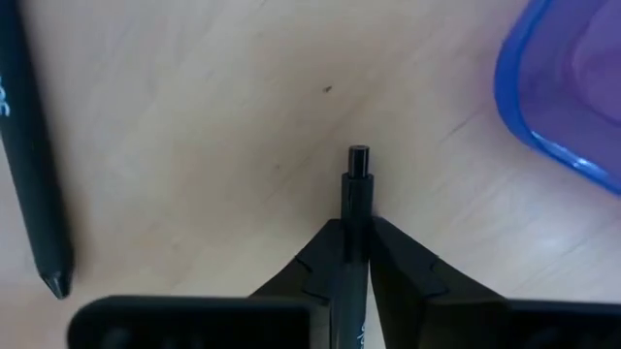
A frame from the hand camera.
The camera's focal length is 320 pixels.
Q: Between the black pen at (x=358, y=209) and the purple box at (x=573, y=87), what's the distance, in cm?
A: approx 6.8 cm
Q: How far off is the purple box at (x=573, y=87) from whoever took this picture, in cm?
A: About 8.6 cm from the camera.
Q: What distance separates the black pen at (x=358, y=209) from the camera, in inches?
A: The black pen at (x=358, y=209) sits about 3.8 in away.
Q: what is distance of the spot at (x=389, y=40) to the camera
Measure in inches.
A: About 3.3 in.
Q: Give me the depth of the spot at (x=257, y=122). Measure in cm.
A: Depth: 9.0 cm.
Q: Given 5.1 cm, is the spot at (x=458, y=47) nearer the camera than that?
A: No
